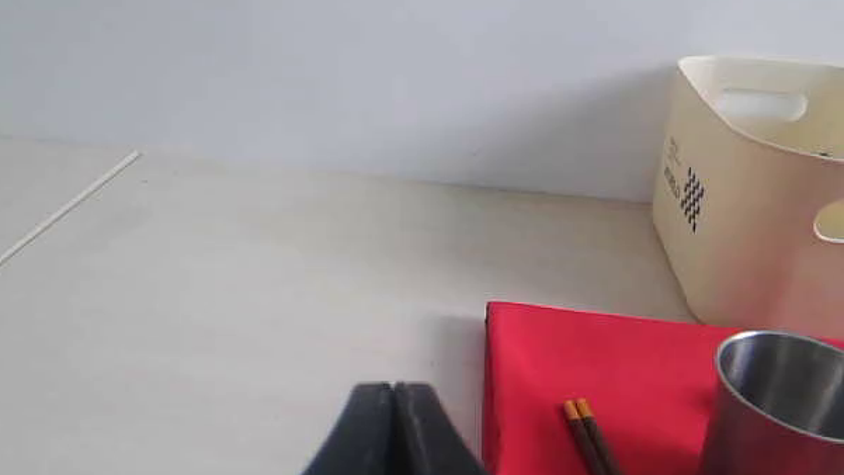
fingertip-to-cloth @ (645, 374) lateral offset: 14.4cm to the right.
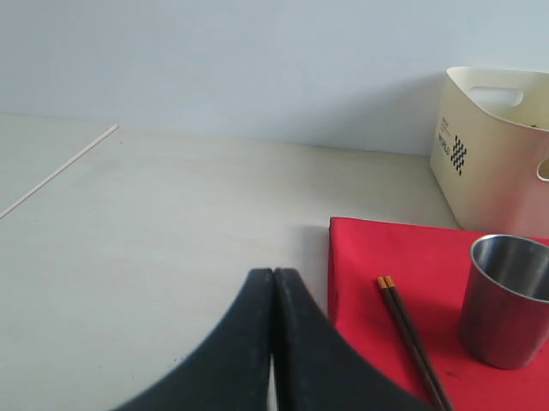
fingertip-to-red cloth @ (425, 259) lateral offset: 15.5cm to the right.
